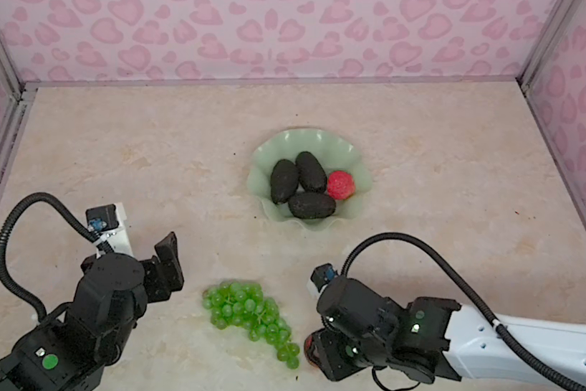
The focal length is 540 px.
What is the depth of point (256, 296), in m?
0.859
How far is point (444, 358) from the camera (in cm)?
57.0
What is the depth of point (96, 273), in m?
0.572
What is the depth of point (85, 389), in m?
0.561
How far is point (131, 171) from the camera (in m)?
1.088
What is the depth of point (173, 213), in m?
1.021
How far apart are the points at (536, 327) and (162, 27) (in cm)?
88.4
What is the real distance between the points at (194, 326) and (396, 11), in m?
0.743
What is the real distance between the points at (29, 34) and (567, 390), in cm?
111.0
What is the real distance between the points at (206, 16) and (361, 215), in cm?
51.6
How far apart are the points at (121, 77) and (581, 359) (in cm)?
103.8
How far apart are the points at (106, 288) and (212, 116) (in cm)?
65.9
